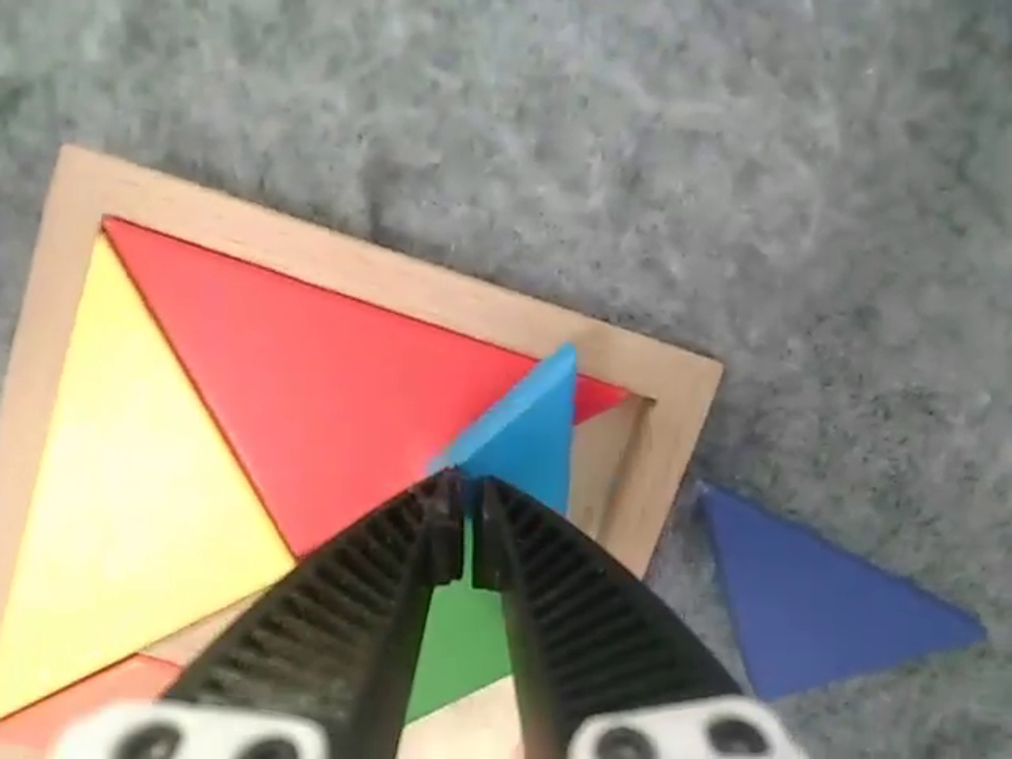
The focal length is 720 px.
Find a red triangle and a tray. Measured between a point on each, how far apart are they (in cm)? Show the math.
Red triangle: pixel (317, 396), depth ≈ 12.9 cm
Tray: pixel (396, 283), depth ≈ 12.5 cm
Gap in the image plane ≈ 2.5 cm
Depth gap = 12.9 - 12.5 = 0.4 cm
Total distance = √(gap in the image plane² + depth gap²) = √(2.5² + 0.4²) = 2.5 cm
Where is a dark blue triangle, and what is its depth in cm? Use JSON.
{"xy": [823, 609], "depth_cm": 14.3}
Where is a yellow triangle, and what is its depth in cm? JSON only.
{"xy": [127, 536], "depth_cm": 13.2}
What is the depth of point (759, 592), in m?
0.142
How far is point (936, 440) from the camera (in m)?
0.141
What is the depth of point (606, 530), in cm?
13.9
